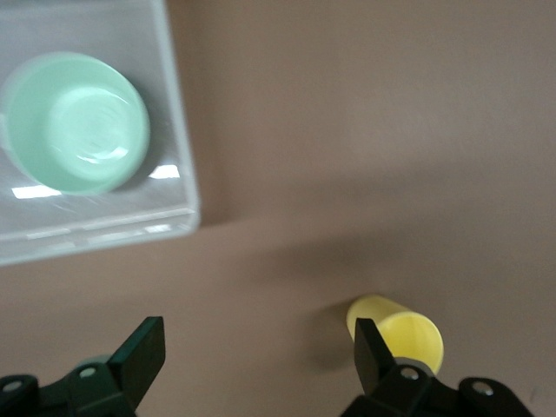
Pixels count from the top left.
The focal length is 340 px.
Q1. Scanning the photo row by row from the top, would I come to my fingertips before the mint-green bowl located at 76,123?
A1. No.

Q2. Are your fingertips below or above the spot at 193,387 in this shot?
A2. The fingertips appear above the spot at 193,387 in the shot.

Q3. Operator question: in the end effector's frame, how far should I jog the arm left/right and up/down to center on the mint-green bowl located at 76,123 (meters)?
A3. You'd move 0.194m to the left and 0.135m up.

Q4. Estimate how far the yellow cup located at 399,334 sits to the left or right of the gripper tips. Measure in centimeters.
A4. Best guess: 13.6cm to the right.

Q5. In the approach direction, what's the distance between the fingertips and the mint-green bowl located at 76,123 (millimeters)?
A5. Something like 181mm.

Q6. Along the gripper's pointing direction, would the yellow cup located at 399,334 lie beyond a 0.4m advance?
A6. No.

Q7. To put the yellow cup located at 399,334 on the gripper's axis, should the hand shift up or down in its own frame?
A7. Shift down.

